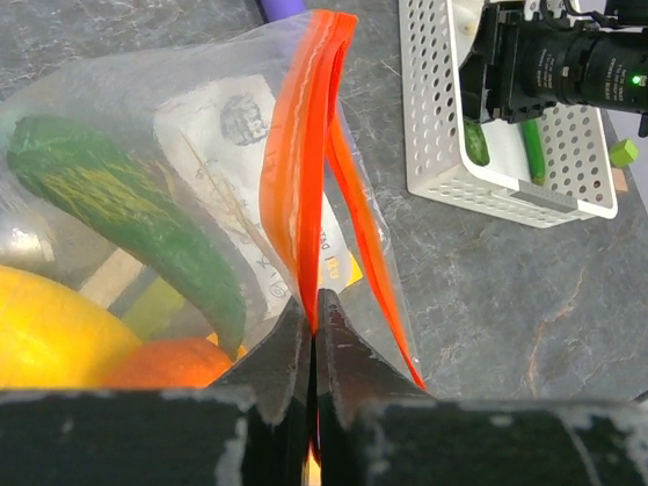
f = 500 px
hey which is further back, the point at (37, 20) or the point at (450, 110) point at (450, 110)
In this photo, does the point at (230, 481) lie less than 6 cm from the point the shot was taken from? yes
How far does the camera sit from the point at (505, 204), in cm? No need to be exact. 48
